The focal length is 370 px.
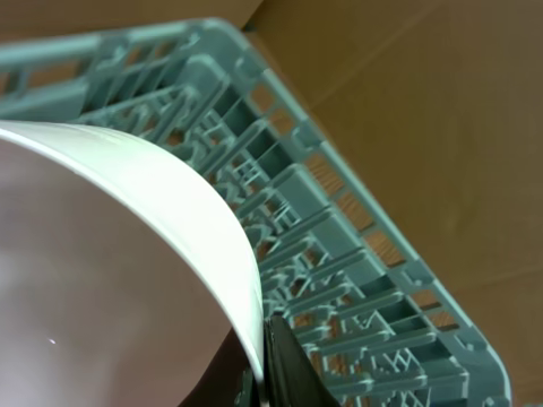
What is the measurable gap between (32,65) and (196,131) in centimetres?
17.7

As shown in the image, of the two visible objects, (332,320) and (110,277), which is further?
(332,320)

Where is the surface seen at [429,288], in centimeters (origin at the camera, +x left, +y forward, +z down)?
(-17.0, 40.0, 9.2)

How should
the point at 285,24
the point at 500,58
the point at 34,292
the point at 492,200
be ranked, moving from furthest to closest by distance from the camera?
the point at 285,24
the point at 492,200
the point at 500,58
the point at 34,292

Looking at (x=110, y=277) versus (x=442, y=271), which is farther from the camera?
(x=442, y=271)

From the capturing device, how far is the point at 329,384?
32.4cm

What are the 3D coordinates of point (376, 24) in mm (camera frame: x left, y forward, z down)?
(-147, 516, -252)

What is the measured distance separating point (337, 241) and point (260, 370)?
0.342 metres

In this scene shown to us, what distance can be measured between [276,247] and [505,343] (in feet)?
1.453

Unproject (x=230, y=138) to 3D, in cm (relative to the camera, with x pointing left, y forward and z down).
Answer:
(4.4, 38.7, -6.9)

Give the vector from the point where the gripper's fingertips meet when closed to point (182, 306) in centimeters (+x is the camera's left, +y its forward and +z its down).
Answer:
(3.0, 3.9, 0.4)

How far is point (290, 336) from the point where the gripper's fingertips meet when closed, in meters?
0.017

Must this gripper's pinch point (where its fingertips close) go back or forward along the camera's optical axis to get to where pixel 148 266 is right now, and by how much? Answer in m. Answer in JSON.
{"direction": "forward", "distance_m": 0.038}

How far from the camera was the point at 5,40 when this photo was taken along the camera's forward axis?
1.047ft

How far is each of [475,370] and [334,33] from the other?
18.95 inches

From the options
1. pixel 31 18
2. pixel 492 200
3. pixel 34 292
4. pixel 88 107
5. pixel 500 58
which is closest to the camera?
pixel 34 292

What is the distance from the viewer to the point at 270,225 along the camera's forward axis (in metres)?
0.391

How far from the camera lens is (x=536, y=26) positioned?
0.422 metres

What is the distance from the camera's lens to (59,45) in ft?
0.765

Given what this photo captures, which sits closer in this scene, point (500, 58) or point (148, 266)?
point (148, 266)

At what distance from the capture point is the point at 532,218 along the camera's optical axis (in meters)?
0.494

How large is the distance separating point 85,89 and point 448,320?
421mm

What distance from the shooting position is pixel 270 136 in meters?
0.398

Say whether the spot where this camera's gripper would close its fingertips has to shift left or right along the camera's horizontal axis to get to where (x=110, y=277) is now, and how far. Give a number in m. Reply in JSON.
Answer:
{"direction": "left", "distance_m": 0.057}

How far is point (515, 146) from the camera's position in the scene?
47.6cm

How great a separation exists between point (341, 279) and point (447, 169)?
0.255 meters

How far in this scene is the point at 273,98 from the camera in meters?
0.383
